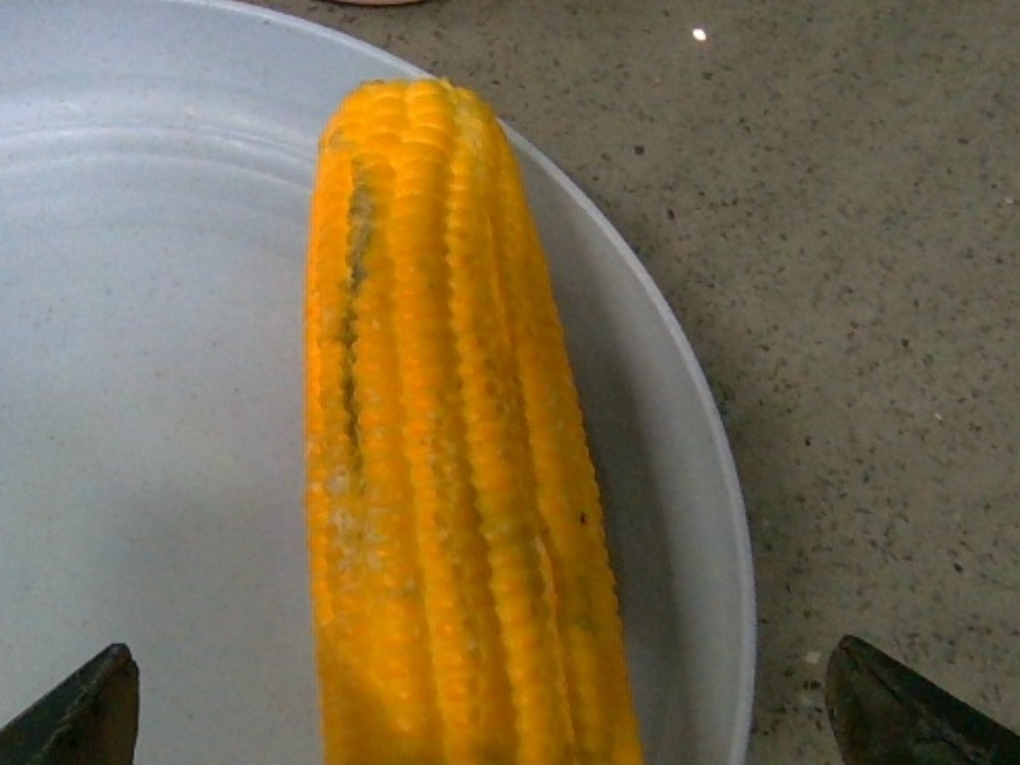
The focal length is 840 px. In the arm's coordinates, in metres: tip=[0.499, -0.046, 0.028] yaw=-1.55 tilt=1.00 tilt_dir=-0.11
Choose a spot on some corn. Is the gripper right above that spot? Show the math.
Corn: at (463, 554)
Where the gripper would land: (446, 689)
Offset right in the picture ~ 0.002 m
Offset up in the picture ~ 0.018 m
Picture right, in the arm's axes = (cos(yaw), sin(yaw)) = (cos(-1.55), sin(-1.55)) = (0.021, -1.000)
Picture up, in the arm's axes = (-sin(yaw), cos(yaw)) = (1.000, 0.021)
Move = offset right * picture right + offset up * picture up = 0.002 * (0.021, -1.000) + 0.018 * (1.000, 0.021) = (0.018, -0.002) m
Goal = tip + move = (0.499, -0.046) + (0.018, -0.002) = (0.517, -0.048) m
Length of the move = sqrt(0.018**2 + (-0.002)**2) = 0.018 m
Lined up (within 0.02 m)? 0.018 < 0.02, so yes
